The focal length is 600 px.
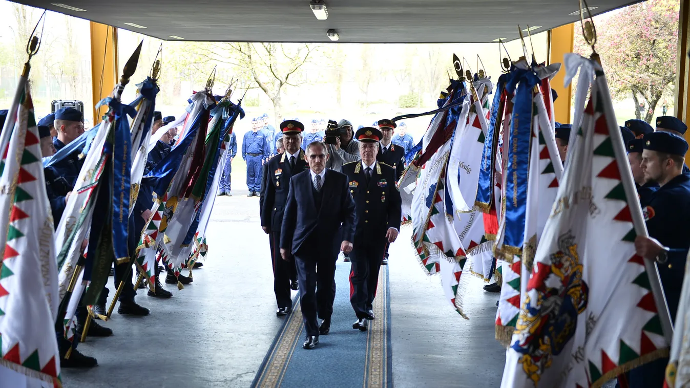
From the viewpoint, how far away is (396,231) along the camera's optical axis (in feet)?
18.3

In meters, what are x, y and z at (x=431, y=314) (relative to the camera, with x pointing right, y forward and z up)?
(0.86, 6.00, -1.20)

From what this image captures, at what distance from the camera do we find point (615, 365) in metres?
2.60

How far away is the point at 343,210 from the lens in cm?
523

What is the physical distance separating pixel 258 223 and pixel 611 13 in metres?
7.02

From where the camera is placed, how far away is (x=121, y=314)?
5914mm

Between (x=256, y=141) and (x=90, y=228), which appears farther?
(x=256, y=141)

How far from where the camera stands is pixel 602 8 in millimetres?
6559

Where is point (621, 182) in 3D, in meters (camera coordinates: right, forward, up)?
(1.26, 2.75, 0.05)

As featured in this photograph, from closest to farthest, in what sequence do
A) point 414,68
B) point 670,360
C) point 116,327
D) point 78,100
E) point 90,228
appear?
point 670,360 < point 90,228 < point 116,327 < point 78,100 < point 414,68

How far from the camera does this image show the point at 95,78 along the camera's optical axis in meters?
9.75

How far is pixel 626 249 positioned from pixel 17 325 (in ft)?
9.29

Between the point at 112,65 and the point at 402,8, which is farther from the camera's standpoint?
the point at 112,65

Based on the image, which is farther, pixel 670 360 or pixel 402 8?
pixel 402 8

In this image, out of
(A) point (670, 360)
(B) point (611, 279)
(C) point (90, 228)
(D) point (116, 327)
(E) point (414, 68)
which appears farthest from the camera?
(E) point (414, 68)

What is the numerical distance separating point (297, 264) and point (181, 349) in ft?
3.84

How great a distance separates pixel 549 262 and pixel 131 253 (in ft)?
13.5

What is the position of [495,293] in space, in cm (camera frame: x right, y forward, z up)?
(170, 680, -112)

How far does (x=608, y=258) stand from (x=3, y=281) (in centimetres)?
286

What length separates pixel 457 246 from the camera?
5.32m

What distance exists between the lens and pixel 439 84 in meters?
18.1

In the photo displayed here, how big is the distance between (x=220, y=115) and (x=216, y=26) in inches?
107

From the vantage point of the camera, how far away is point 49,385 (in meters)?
2.96
